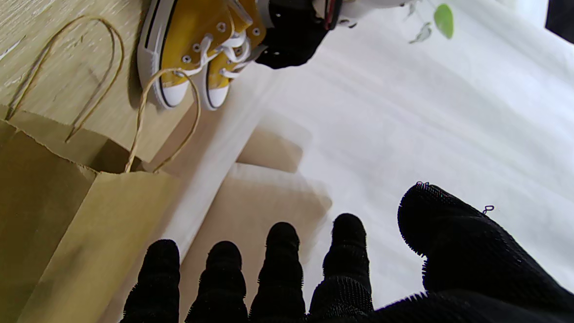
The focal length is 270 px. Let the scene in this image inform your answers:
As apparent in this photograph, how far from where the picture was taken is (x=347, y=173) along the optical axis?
624mm

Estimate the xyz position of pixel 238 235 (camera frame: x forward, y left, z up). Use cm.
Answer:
(52.1, 9.5, -14.5)

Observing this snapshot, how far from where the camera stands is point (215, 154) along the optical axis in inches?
21.58

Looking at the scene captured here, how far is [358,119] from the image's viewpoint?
66.6cm

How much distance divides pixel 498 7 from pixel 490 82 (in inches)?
12.51

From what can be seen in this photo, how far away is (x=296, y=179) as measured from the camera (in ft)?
1.92

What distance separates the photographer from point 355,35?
738 mm

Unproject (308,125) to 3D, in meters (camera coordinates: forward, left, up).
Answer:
(0.636, -0.050, 0.085)

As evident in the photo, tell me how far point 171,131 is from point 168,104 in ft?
0.55

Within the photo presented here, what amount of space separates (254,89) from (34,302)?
0.55m

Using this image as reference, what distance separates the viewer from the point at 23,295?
5.13 inches

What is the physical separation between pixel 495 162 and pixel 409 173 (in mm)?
255

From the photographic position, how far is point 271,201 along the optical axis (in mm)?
555

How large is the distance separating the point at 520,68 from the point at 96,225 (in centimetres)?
110.6

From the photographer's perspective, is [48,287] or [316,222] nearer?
[48,287]

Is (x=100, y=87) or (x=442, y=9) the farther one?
(x=442, y=9)

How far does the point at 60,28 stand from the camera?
0.19 meters

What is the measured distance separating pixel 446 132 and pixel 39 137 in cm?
79.1

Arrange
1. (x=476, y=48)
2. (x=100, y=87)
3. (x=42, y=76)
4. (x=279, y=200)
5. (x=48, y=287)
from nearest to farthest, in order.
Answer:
(x=48, y=287) < (x=42, y=76) < (x=100, y=87) < (x=279, y=200) < (x=476, y=48)

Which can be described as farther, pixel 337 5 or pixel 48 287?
pixel 337 5

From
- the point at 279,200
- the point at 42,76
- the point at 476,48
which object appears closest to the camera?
the point at 42,76

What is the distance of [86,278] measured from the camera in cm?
19.3

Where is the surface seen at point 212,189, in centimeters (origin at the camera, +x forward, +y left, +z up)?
(52.8, 14.8, -5.6)
